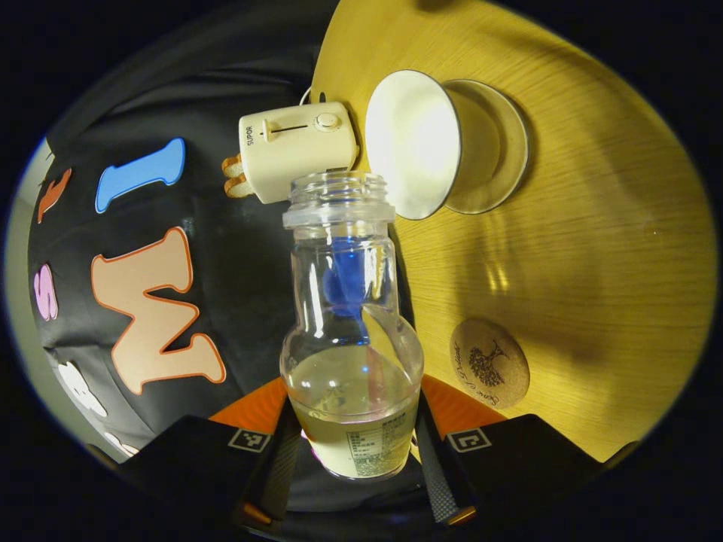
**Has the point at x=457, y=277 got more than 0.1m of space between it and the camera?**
Yep

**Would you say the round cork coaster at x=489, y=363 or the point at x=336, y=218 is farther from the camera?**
The round cork coaster at x=489, y=363

